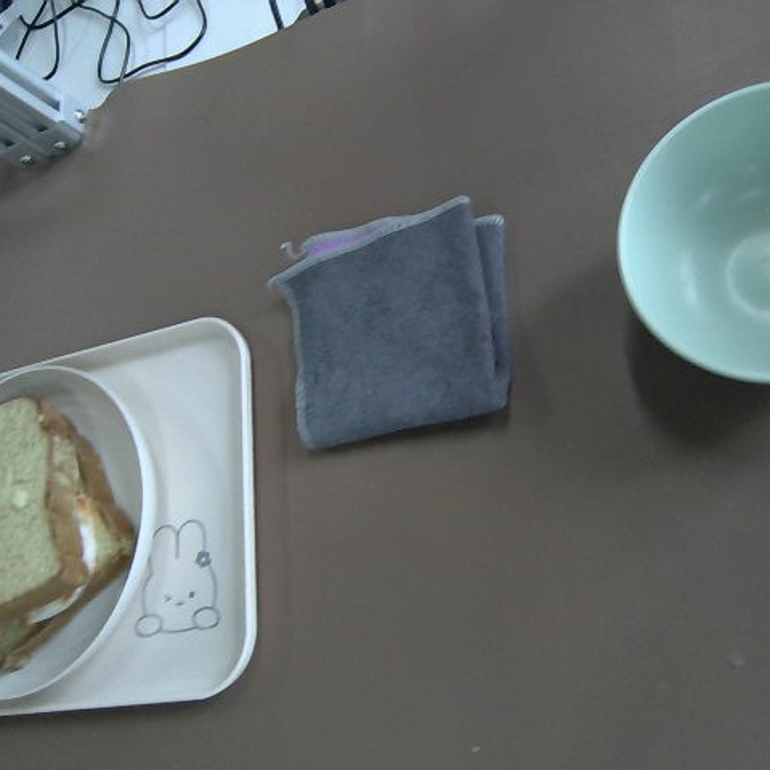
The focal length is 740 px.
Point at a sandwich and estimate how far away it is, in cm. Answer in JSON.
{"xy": [44, 533], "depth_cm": 41.7}
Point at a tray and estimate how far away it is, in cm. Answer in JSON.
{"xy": [183, 380], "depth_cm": 47.6}
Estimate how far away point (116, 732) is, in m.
0.435
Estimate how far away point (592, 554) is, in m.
0.363
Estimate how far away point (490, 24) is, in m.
0.458
